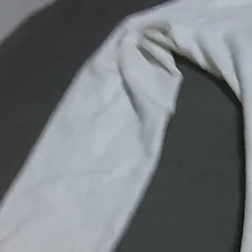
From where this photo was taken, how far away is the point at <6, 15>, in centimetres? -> Approximately 87.0 centimetres.
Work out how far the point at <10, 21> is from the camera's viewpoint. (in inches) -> 34.7 inches, roughly.
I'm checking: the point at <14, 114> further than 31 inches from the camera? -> No.
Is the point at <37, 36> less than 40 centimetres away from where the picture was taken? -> No.
